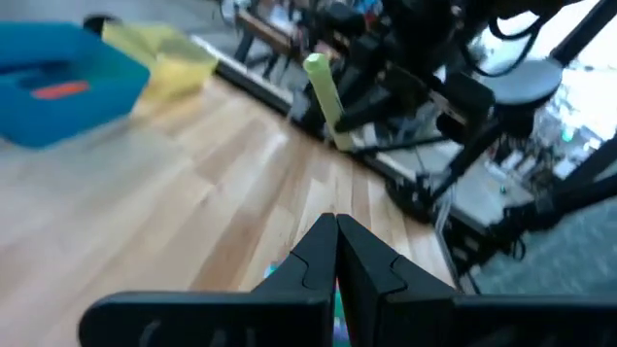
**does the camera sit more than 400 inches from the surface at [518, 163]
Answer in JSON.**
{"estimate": false}

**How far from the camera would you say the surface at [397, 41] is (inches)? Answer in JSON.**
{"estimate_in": 11}

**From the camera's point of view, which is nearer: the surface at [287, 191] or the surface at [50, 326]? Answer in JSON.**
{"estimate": "surface at [50, 326]"}

